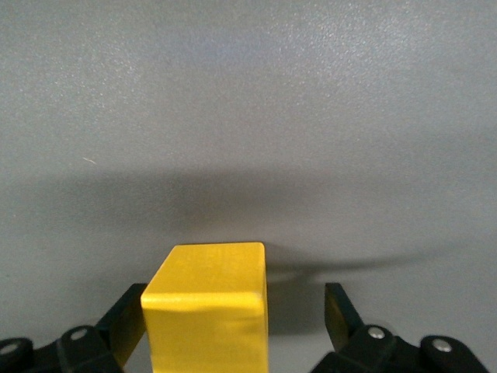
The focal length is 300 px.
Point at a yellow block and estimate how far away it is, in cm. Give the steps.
Pixel: (204, 305)
Edge pixels: (144, 311), (266, 307)
Apparent size = √((266 - 144)² + (311 - 307)²) = 122 px
Actual size ≈ 4.5 cm
Depth = focal length × actual size / apparent size = 300 × 4.5 / 122 = 11.1 cm
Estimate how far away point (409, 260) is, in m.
0.16
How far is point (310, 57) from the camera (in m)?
0.14
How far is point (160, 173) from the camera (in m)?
0.15
